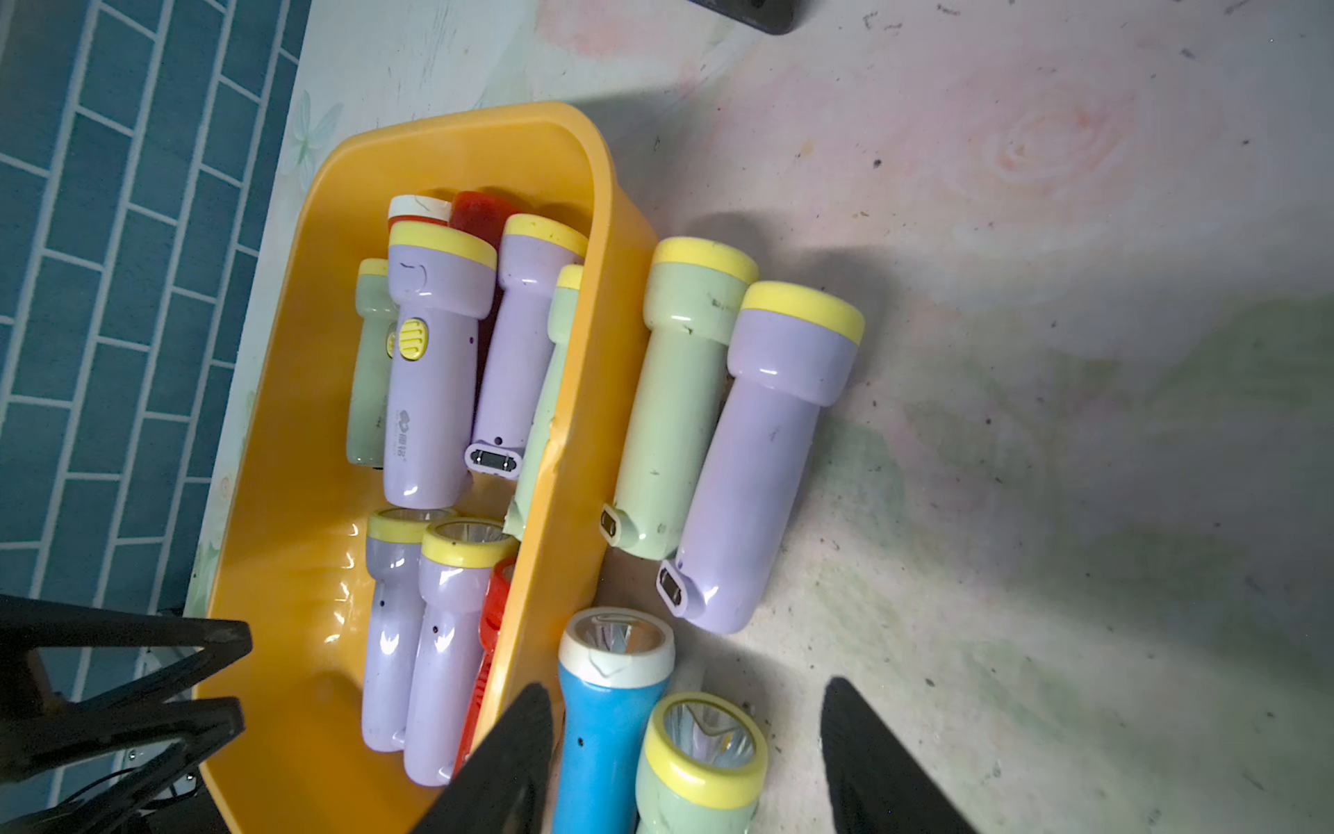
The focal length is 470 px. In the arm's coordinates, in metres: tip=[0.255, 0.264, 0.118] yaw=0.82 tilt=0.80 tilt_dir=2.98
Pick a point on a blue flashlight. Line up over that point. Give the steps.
Blue flashlight: pixel (618, 647)
Spot straight below the gripper: (809, 614)
Gap right in the image ≈ -0.066 m
Gap up in the image ≈ -0.012 m
Image right, in the arm's axes = (cos(yaw), sin(yaw)) = (cos(0.82), sin(0.82)) = (0.682, 0.731)
Image up, in the arm's axes = (-sin(yaw), cos(yaw)) = (-0.731, 0.682)
Move = gap right × image right + gap up × image up = -0.066 × (0.682, 0.731) + (-0.012) × (-0.731, 0.682) = (-0.036, -0.056) m
New position = tip + move = (0.255, 0.264) + (-0.036, -0.056) = (0.219, 0.208) m
Length of the move = √((-0.036)² + (-0.056)²) = 0.067 m
Already lined up (within 0.02 m)? 0.067 ≥ 0.02, so no
